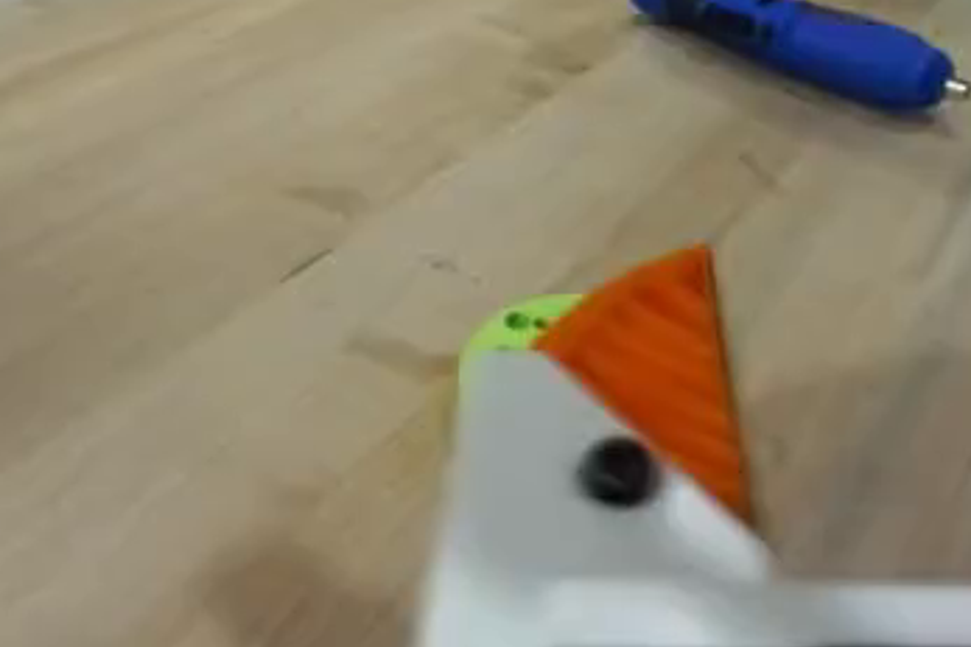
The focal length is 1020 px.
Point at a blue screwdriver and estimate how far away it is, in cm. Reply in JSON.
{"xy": [793, 32], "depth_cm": 58.1}
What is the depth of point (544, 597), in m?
0.112
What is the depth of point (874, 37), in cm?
56.9
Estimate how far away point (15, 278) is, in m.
0.401
